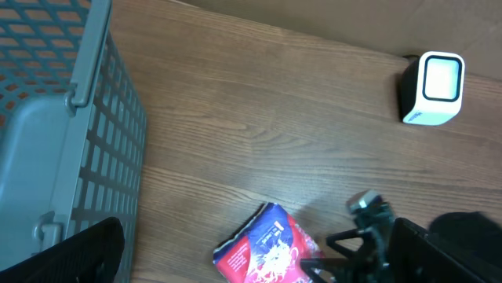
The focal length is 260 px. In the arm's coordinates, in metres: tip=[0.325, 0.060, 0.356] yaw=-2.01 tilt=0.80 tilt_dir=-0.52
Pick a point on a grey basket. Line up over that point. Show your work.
Grey basket: at (74, 116)
Spot straight below the gripper: (232, 231)
Offset right in the image: about -0.139 m
Offset up in the image: about 0.088 m
Image right, in the arm's axes = (cos(yaw), sin(yaw)) = (cos(-2.01), sin(-2.01)) = (-0.425, -0.905)
Image up, in the arm's axes = (-sin(yaw), cos(yaw)) = (0.905, -0.425)
Move = offset right * image right + offset up * image up = -0.139 * (-0.425, -0.905) + 0.088 * (0.905, -0.425) = (0.139, 0.088) m
New position = tip + move = (0.325, 0.060) + (0.139, 0.088) = (0.464, 0.148) m
Length of the move = sqrt(0.139^2 + 0.088^2) = 0.165 m
Lined up before the move (within 0.02 m)? 0.165 >= 0.02, so no
